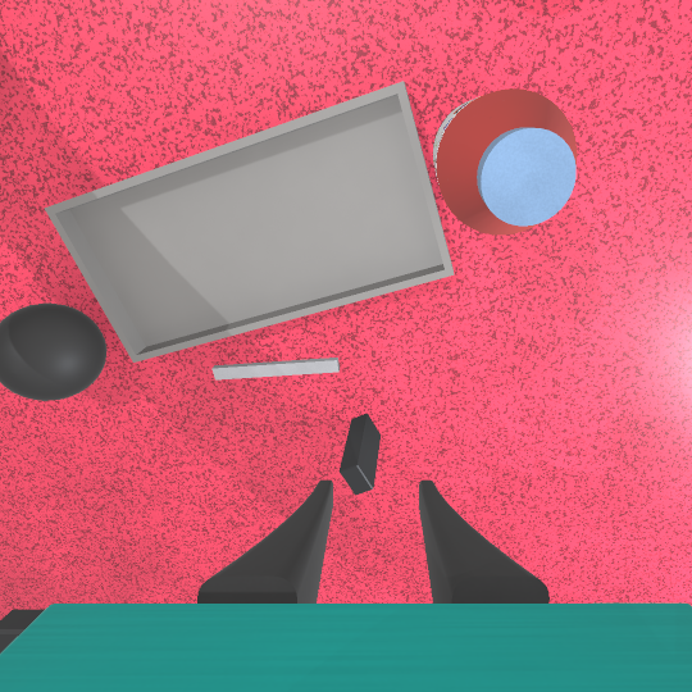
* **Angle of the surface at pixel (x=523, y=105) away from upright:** 26 degrees
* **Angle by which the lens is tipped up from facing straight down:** 26 degrees
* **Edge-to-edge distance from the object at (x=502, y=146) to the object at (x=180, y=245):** 5mm
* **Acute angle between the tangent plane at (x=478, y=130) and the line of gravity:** 26 degrees
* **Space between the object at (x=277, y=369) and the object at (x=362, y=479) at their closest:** 42mm
